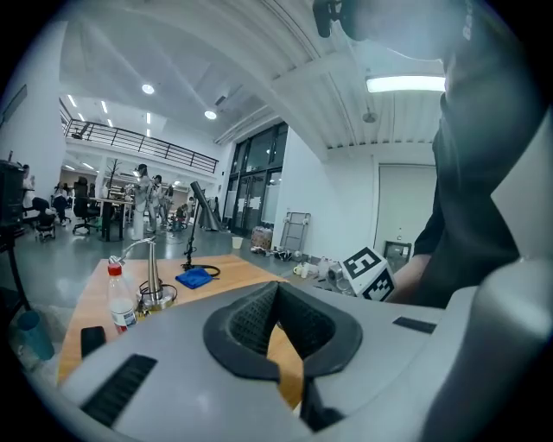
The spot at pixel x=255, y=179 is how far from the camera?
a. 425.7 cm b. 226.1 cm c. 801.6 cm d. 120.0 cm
a

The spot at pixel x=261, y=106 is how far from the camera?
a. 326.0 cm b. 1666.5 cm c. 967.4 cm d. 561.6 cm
a

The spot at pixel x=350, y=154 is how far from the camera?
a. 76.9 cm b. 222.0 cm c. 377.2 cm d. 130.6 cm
b

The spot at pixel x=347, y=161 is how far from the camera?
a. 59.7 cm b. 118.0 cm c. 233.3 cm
c

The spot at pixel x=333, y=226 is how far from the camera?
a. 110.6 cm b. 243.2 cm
b

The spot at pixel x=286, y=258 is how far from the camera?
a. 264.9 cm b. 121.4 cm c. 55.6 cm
a

